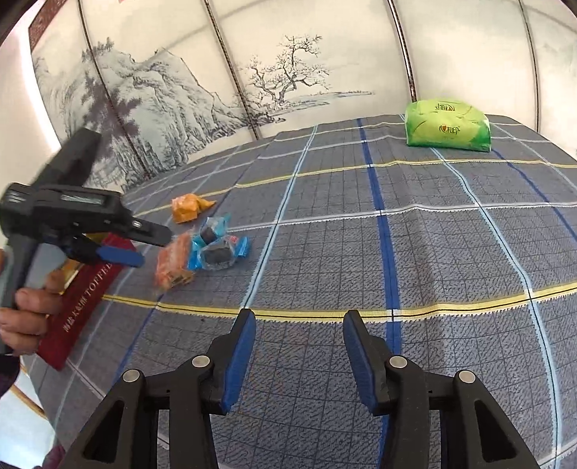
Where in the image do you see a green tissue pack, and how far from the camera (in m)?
[446, 127], 0.264 m

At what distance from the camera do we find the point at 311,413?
0.099m

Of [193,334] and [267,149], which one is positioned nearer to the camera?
[193,334]

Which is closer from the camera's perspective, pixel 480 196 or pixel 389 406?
pixel 389 406

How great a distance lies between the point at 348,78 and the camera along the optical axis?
556mm

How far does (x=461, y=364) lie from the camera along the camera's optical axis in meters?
0.090

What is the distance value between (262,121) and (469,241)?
69.4cm

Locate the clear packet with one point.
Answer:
(173, 263)

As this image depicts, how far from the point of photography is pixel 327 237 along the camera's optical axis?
20.8 centimetres

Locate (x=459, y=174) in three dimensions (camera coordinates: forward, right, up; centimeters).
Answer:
(22.4, 19.7, 7.4)

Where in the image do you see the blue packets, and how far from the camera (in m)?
(218,245), 0.209 m

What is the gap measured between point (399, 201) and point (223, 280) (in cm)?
18.1

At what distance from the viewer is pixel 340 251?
0.622 ft

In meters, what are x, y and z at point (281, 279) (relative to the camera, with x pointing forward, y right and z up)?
(0.184, -0.006, -0.035)

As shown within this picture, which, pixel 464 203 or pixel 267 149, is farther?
pixel 267 149

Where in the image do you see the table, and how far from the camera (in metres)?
(454,241), 0.156 metres

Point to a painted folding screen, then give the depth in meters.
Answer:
(218, 84), 0.635 meters

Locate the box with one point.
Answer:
[81, 300]

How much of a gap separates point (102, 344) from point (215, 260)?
0.166 m

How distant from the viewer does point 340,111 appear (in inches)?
24.53

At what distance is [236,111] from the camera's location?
69.0 cm

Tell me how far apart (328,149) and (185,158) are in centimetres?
63.5

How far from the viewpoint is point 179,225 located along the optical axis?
33.3 centimetres
